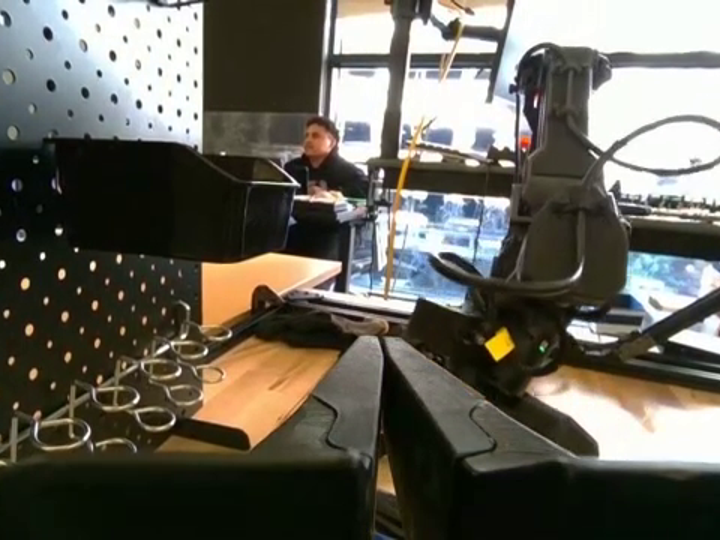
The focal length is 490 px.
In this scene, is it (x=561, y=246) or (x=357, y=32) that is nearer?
(x=561, y=246)

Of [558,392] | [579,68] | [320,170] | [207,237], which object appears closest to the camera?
[207,237]

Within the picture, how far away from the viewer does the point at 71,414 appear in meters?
0.279

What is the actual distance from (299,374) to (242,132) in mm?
3286

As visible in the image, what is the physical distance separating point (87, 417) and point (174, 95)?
9.37 inches

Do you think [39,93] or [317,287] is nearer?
[39,93]

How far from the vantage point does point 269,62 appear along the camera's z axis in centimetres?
349.9

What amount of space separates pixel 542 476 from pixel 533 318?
1.127 ft

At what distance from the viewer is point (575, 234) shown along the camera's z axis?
32.7cm

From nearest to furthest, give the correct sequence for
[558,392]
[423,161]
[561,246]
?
[561,246]
[558,392]
[423,161]

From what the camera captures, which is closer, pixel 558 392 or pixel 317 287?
pixel 558 392

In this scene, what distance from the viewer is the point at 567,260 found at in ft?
1.075

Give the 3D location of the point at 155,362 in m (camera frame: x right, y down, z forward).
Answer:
(-0.155, 0.070, 0.355)

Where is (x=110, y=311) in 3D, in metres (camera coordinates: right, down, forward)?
(-0.168, 0.028, 0.313)

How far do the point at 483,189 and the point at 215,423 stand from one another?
2.789 ft

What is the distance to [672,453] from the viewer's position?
52.1 centimetres

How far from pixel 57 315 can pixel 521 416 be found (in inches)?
11.58

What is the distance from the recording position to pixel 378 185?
1.243 m

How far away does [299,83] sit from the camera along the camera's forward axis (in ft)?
11.485

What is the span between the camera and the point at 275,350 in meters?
0.688

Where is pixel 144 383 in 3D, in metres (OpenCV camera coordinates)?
(-0.161, 0.084, 0.349)

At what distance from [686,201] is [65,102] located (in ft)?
3.921

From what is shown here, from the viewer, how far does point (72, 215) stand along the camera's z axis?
0.774ft
